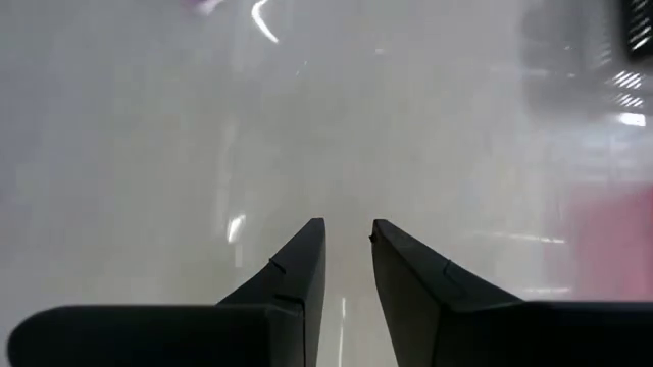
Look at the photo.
13 centimetres — is the point at column 250, row 59 closer than that to the camera?
Answer:
nope
Compute the depth of the point at column 422, row 20 in camera coordinates. (in centimetres)
Answer:
22.7
Work out how far the point at column 560, row 236 is from the camera's viewpoint. (in centimetres)
Answer:
21.9
Kindly provide the distance between the point at column 149, row 104 and the point at column 250, row 59. (in centimetres)
Answer:
6.5
How far apart, point to point, are the point at column 560, row 236 and the point at column 345, row 51, in centimetres?
Answer:
18.7
